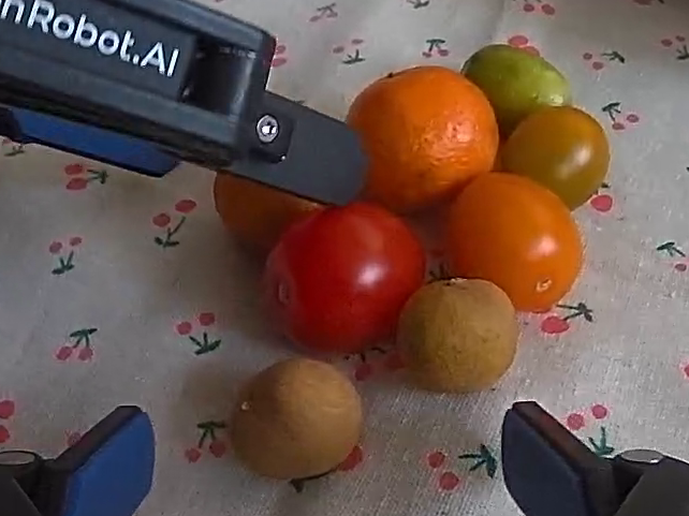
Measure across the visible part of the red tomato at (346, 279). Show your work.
Real size ≈ 3.4 cm
Endpoints: (277, 239), (401, 312)
Size in pixels = √((401 - 277)² + (312 - 239)²) = 144 px
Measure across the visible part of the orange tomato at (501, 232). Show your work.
Real size ≈ 3.6 cm
Endpoints: (450, 204), (578, 274)
Size in pixels = √((578 - 450)² + (274 - 204)²) = 146 px
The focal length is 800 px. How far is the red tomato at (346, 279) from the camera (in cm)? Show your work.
Distance = focal length · real size / size in pixels = 800 · 3.4 / 144 = 18.9 cm
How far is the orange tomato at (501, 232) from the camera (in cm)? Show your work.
Distance = focal length · real size / size in pixels = 800 · 3.6 / 146 = 19.7 cm
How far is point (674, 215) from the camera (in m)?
0.215
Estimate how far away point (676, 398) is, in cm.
17.6
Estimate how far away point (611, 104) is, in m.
0.251
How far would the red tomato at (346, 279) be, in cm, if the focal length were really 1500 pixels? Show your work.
Distance = focal length · real size / size in pixels = 1500 · 3.4 / 144 = 35.4 cm
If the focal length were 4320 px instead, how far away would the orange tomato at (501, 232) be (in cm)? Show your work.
Distance = focal length · real size / size in pixels = 4320 · 3.6 / 146 = 106.5 cm
